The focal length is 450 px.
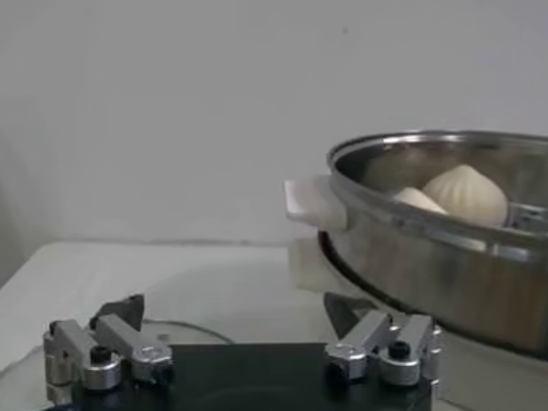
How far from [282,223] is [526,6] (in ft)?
1.439

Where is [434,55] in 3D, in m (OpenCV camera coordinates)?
(0.217, -0.205, 0.644)

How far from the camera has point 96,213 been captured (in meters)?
0.696

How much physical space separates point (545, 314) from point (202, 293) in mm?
406

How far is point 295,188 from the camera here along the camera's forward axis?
389 mm

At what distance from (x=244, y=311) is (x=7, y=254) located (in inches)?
17.54

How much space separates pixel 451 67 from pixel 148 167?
1.495 feet

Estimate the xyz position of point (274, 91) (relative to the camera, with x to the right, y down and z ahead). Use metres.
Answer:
(-0.001, -0.164, 0.648)

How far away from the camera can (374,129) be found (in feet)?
2.219

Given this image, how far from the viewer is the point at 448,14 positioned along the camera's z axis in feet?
2.055

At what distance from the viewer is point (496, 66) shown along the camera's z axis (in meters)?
0.654

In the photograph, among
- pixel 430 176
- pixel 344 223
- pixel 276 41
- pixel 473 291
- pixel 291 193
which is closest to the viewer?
pixel 473 291

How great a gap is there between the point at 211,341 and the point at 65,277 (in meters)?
0.259

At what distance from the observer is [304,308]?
570mm

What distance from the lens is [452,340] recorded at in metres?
0.291

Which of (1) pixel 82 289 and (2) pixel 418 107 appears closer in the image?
(1) pixel 82 289

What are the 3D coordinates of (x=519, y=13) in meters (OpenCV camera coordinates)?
(0.320, -0.253, 0.632)

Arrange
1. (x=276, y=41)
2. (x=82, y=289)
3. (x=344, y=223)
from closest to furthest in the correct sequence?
(x=344, y=223), (x=82, y=289), (x=276, y=41)

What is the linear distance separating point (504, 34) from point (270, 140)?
1.118 ft

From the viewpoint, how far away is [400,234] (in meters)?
0.296

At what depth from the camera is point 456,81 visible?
65.8 cm

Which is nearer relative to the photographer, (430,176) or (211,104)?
(430,176)

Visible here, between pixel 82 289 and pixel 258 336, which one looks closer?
pixel 258 336
